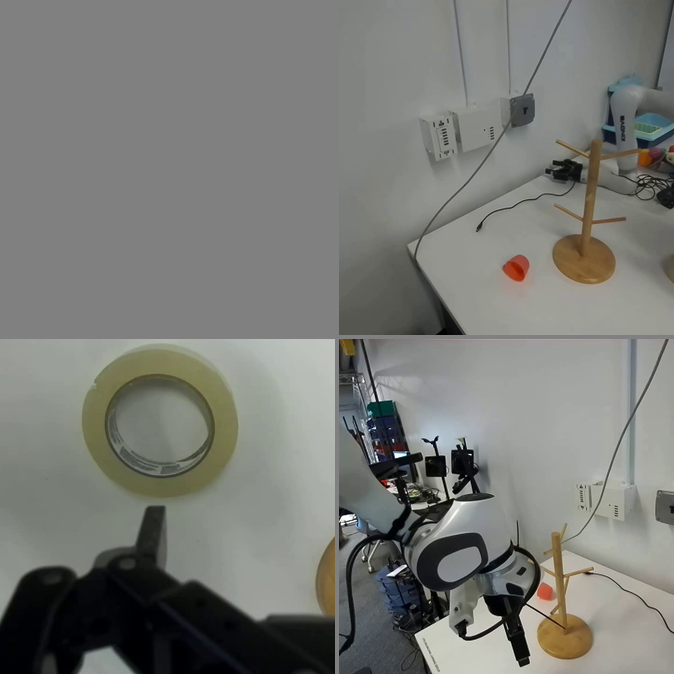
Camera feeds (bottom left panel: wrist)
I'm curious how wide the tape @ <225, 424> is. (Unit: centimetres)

11.6 centimetres.

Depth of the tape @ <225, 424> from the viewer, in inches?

12.4 inches.

